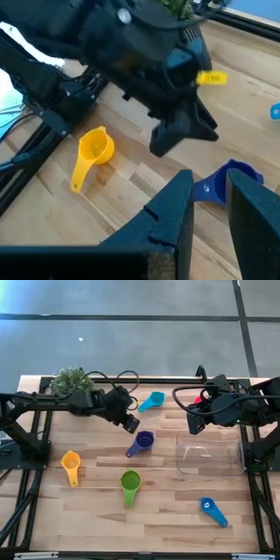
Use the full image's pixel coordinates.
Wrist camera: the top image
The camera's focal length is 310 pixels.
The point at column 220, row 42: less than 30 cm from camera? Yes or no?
no
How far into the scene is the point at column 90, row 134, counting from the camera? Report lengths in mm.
674 mm
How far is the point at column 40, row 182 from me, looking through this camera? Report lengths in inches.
29.3 in
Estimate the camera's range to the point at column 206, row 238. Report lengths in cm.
51.2 cm
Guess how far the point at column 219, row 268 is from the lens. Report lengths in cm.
48.3 cm
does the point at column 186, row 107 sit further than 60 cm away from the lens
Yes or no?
no
